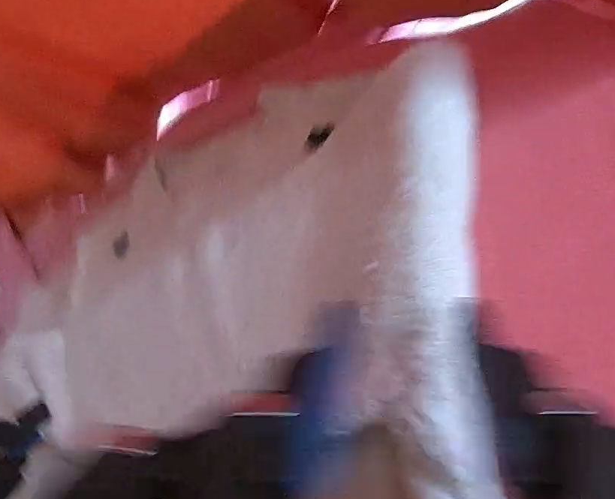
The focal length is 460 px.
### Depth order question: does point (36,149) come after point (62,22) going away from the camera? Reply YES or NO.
YES

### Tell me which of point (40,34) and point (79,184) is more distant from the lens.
point (79,184)

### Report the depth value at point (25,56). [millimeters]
about 320 mm

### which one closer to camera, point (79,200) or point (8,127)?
point (8,127)

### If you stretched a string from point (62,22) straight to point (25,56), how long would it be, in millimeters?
about 57 mm

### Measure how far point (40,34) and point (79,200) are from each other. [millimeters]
about 264 mm

